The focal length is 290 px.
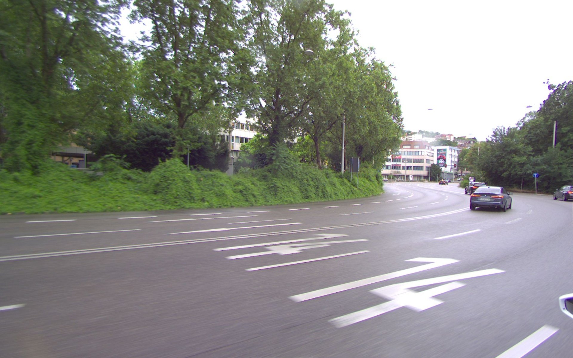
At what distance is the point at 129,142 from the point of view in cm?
2905

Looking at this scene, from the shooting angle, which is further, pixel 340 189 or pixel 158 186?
pixel 340 189

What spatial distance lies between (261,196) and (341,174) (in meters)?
15.1

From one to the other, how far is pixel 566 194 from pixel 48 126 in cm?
4164

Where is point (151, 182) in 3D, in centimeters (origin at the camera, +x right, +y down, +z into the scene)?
(-829, 5, 1777)

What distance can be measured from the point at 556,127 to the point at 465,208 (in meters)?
50.8

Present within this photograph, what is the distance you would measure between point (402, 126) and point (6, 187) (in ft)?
175

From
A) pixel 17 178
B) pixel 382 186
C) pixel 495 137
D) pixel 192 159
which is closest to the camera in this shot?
pixel 17 178

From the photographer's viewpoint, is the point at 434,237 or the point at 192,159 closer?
the point at 434,237

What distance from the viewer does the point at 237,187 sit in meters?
20.6

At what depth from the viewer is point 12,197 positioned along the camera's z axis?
565 inches

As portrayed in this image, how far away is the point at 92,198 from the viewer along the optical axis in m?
16.0

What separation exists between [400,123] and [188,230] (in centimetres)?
5196

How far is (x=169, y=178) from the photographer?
696 inches

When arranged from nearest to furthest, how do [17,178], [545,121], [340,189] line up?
[17,178] < [340,189] < [545,121]

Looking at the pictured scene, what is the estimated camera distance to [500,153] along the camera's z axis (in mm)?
53686

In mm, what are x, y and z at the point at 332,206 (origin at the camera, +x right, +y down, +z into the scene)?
(2842, 1542, 18837)

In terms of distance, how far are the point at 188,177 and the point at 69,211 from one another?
6.21 m

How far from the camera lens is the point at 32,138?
16681mm

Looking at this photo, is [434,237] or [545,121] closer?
[434,237]

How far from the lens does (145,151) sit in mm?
31079

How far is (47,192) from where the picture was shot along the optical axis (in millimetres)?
15399

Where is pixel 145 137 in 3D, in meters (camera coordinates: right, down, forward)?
(-14.58, -4.27, 29.87)
